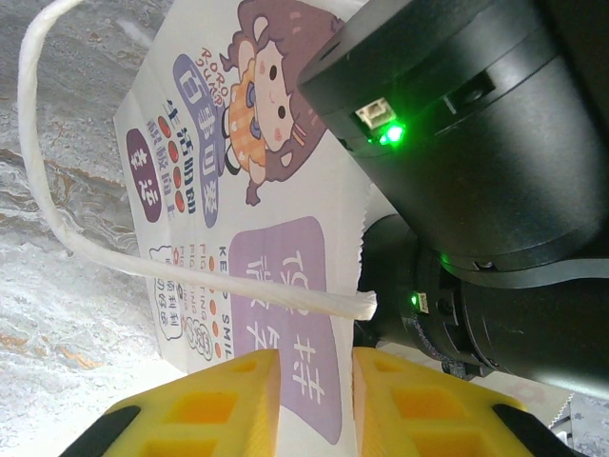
Looking at this photo, what's the depth of the spot at (x=398, y=234)? I need it in cm.
Answer:
14.4 cm
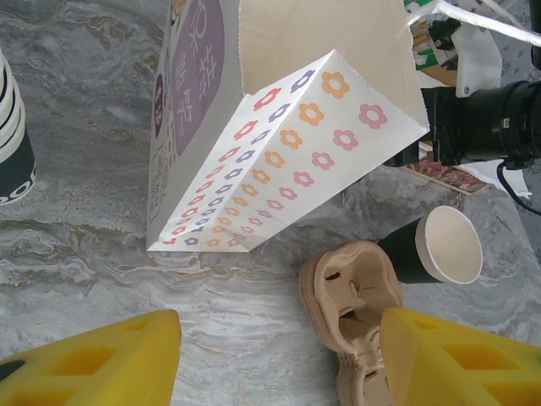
Looking at this photo, what's the depth of the spot at (x=415, y=161)? I need it in cm.
Answer:
29.4 cm
